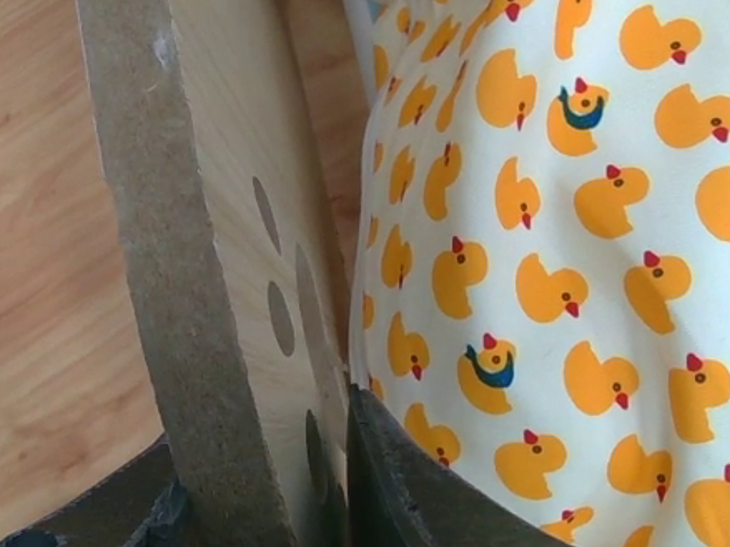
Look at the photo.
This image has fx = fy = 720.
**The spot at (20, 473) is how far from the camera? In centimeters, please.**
34.4 cm

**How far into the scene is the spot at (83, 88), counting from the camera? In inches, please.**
15.2 in

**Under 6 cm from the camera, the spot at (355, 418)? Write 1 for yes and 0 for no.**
0

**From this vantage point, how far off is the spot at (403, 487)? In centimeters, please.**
9.2 cm

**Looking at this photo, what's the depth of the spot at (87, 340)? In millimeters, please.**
356 mm

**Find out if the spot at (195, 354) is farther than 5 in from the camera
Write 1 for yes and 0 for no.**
0

